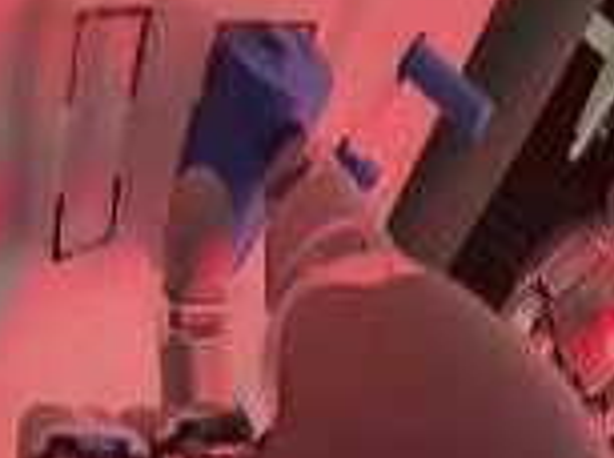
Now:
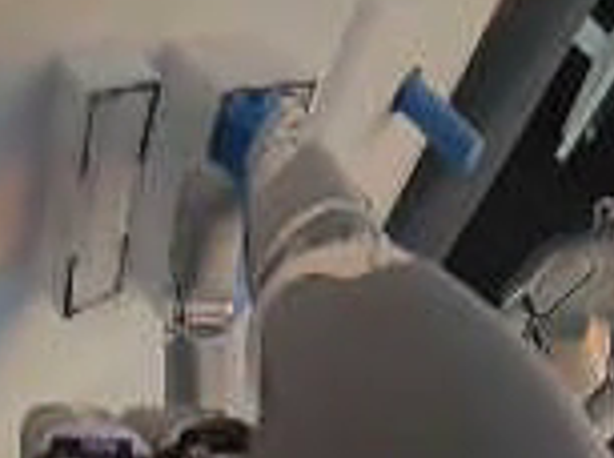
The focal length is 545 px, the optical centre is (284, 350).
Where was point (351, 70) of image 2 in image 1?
[356, 24]
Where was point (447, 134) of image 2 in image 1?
[457, 103]
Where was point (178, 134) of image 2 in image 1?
[173, 74]
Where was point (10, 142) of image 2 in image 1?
out of view
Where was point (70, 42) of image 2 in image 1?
out of view
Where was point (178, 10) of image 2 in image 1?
out of view
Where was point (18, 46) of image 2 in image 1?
out of view
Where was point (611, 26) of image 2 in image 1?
out of view
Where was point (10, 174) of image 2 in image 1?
out of view
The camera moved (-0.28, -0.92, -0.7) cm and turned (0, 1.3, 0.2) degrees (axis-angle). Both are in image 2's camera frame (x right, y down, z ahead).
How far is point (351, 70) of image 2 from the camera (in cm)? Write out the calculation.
Same point in image 1: (356, 24)
Lens distortion: too large to triangulate
Estimated depth: about 19.8 cm
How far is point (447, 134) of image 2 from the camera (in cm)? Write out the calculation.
Same point in image 1: (457, 103)
Lens distortion: too large to triangulate
Estimated depth: about 22.5 cm
